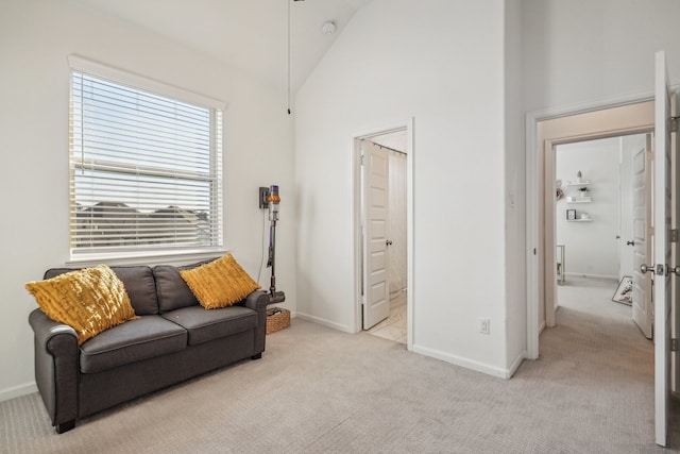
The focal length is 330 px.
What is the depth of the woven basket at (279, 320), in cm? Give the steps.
Edges: (277, 307), (277, 332)
Physical span ≈ 28.0 cm
Apparent span = 332 − 307 = 25 px
Depth = focal length × physical span ÷ apparent span = 330 × 28.0 ÷ 25 = 369.6 cm
